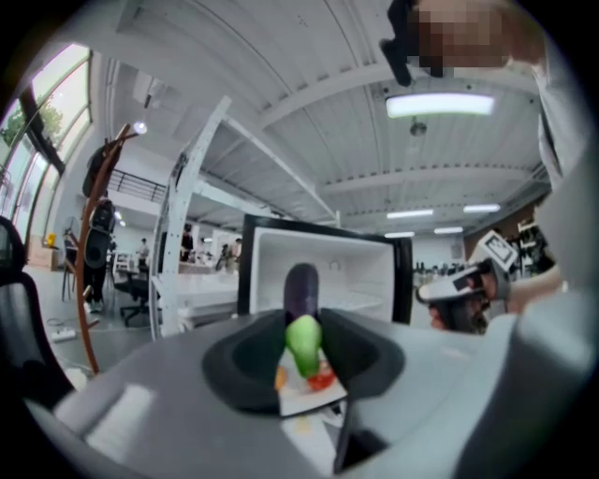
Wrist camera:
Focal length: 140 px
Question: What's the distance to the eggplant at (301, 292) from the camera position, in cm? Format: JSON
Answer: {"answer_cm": 11.3}

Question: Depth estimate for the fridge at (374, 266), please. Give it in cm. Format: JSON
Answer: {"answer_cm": 41.5}

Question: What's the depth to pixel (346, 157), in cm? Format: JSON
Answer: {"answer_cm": 207.0}

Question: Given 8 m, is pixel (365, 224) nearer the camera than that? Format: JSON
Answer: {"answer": true}

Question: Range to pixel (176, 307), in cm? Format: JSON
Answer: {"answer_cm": 34.4}

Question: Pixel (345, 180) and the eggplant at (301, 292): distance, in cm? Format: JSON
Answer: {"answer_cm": 302.8}

